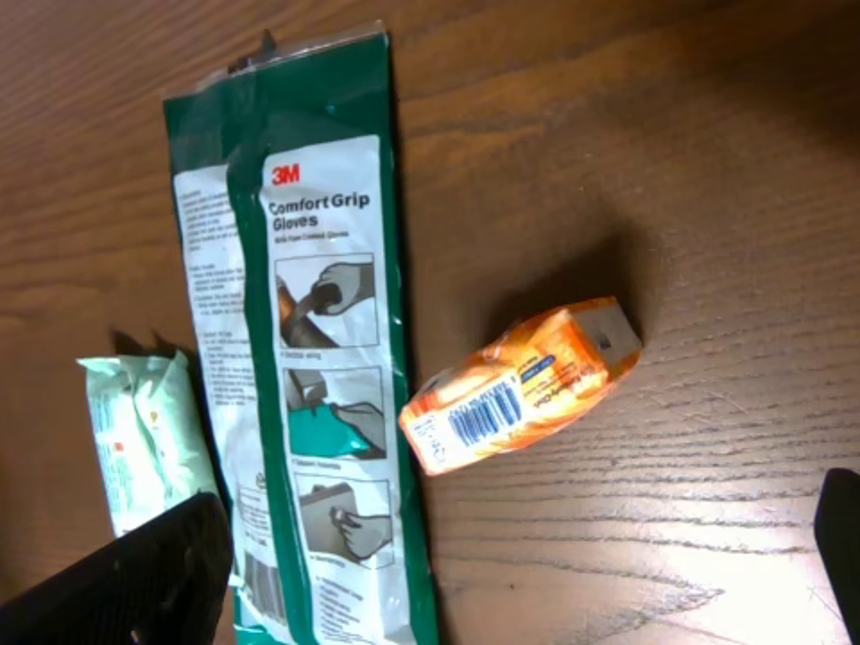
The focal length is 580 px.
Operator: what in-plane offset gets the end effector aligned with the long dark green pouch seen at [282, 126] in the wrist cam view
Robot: Approximately 3.9 inches left and 1.7 inches up.
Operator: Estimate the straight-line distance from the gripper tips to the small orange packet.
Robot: It's 3.1 inches.
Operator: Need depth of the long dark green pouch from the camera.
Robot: Roughly 9.9 inches.
